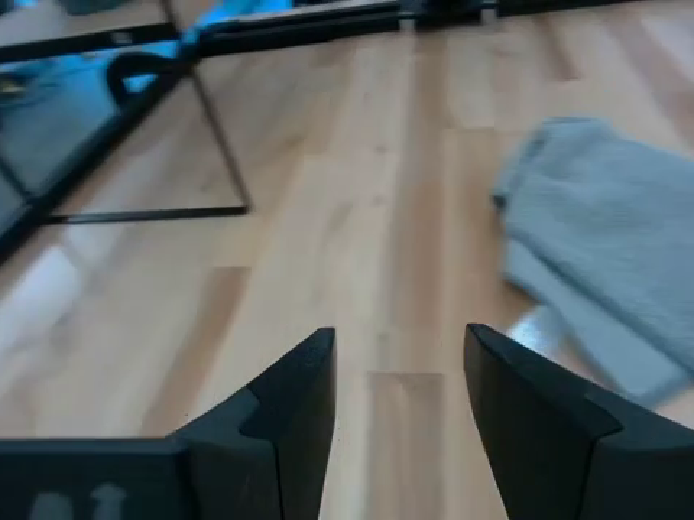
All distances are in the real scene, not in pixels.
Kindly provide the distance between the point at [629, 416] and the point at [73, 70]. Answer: 4154 millimeters
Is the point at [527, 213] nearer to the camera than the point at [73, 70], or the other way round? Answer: The point at [527, 213]
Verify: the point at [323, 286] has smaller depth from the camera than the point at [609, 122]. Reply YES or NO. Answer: YES
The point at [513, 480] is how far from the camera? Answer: 79 millimeters
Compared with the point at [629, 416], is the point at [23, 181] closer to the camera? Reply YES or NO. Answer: NO
